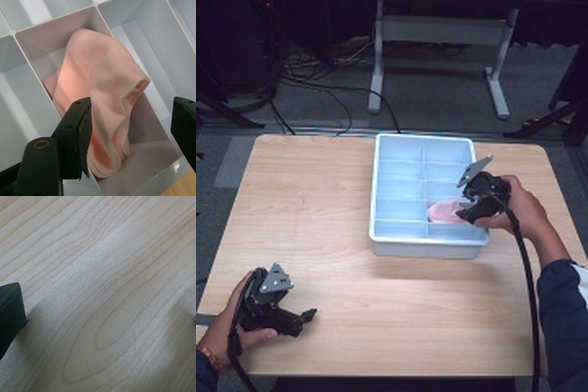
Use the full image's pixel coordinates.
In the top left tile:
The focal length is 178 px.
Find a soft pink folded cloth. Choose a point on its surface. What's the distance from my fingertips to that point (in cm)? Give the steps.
Where the fingertips would meet: pixel (131, 108), depth ≈ 11.2 cm
Soft pink folded cloth: pixel (102, 86), depth ≈ 11.7 cm
Forward = object depth - fingertip depth = 11.7 - 11.2 = 0.5 cm
Right of the fingertips ≈ -1.9 cm
Down from the fingertips ≈ -1.4 cm
Straight-line distance = √(forward² + right² + down²) = √(0.5² + (-1.9)² + (-1.4)²) = 2.4 cm
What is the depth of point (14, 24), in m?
0.161
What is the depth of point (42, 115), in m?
0.156
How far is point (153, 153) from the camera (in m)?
0.120
